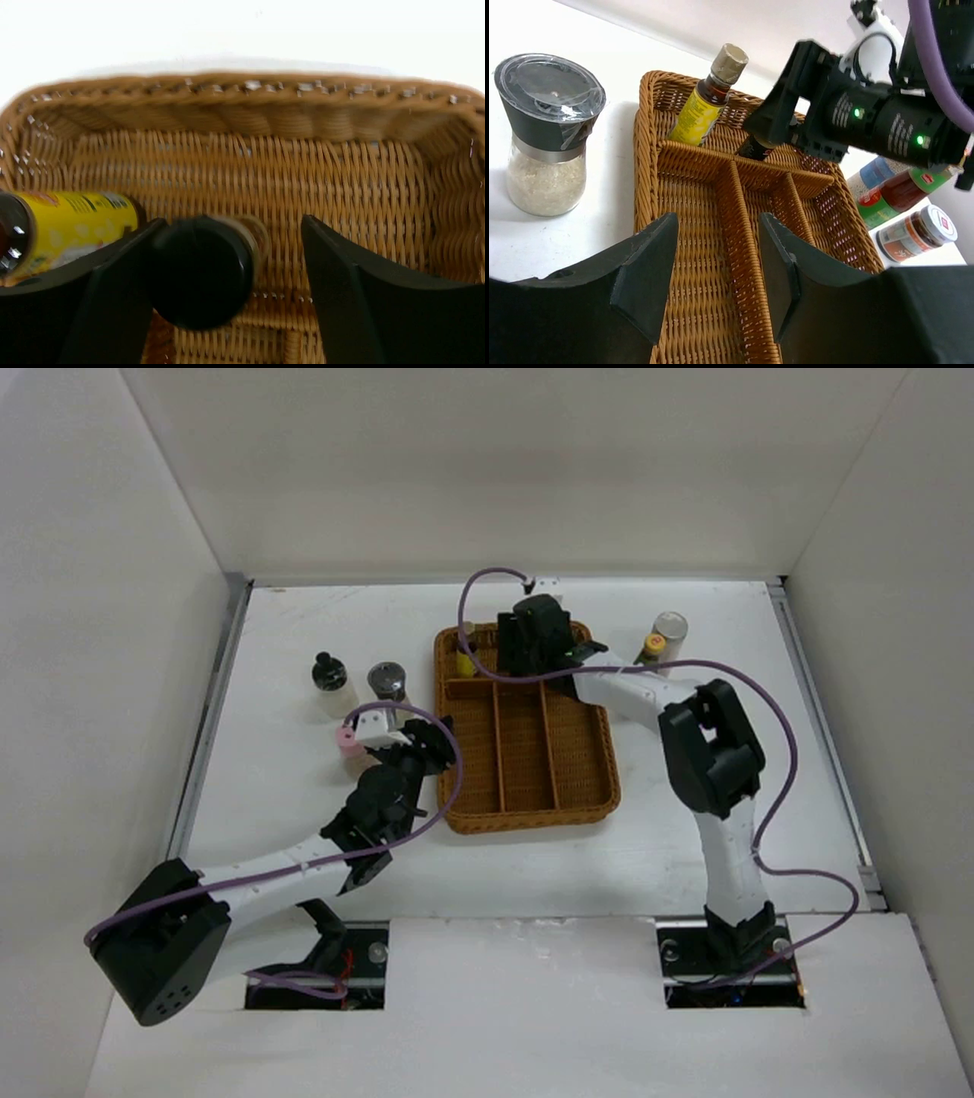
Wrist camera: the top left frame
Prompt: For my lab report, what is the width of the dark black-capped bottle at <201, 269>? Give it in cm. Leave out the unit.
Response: 4.0

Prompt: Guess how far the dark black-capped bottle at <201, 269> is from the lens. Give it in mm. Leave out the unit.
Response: 106

